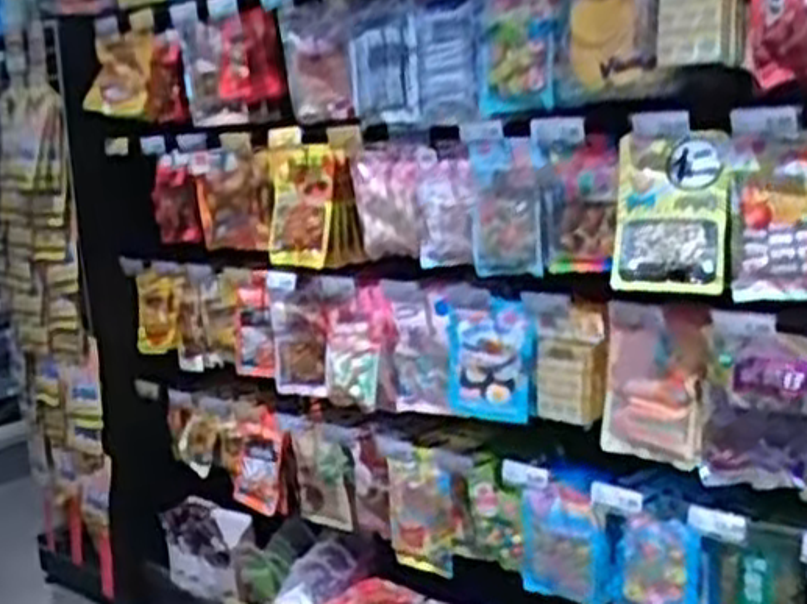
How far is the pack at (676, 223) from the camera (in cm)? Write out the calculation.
Opposite edges: (672, 135), (671, 293)
Physical span ≈ 24.7 cm
Apparent span = √((672 − 671)² + (293 − 135)²) = 158 px
Focal length ≈ 1080 px
Depth = focal length × physical span ÷ apparent span = 1080 × 24.7 ÷ 158 = 168.8 cm
